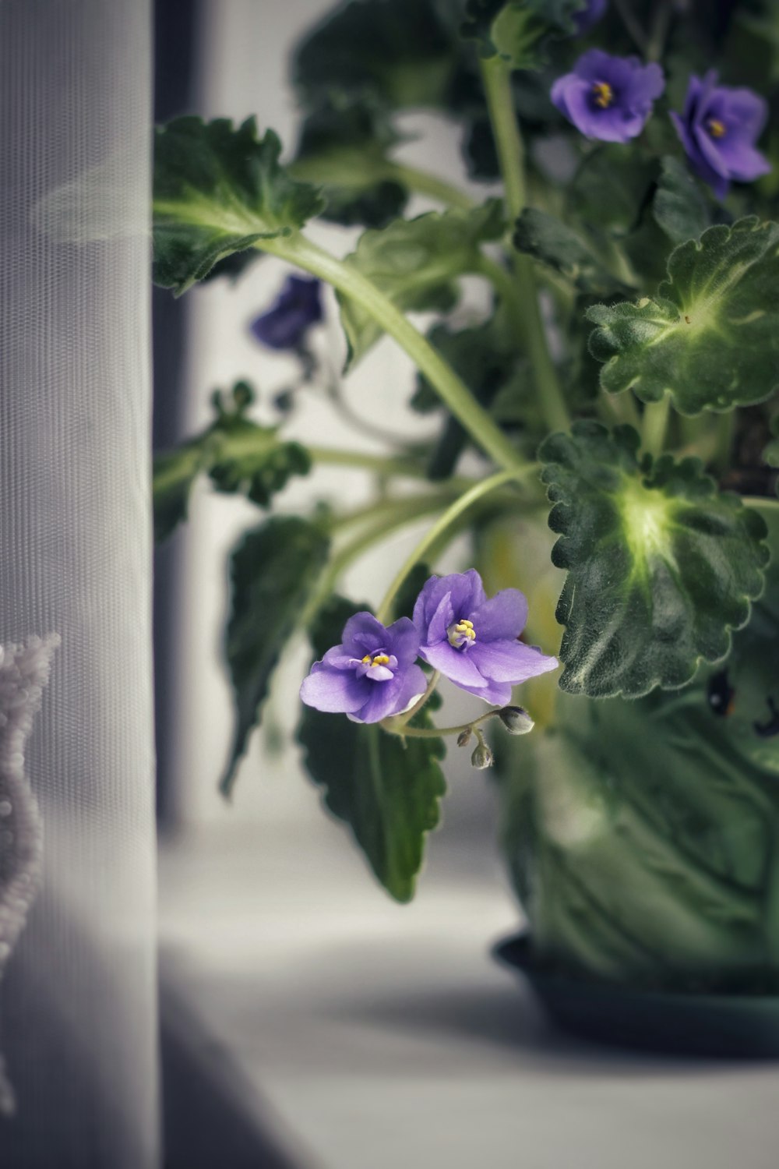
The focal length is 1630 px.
Tell me if the purple flower at (477, 636) would slide into a 6.2 cm opening without touching the sides.
=> Yes
How long is the fuzzy green leaf at (375, 778) in actual size (cm)? Round it. Reply in plain English.
=> The real-world length of the fuzzy green leaf at (375, 778) comes to approximately 6 cm.
Report the longest visible dimension of the green stem at (519, 261). Measure in cm. Round it. Reply in plain English.
=> Taking its longest dimension, the green stem at (519, 261) measures about 9 cm.
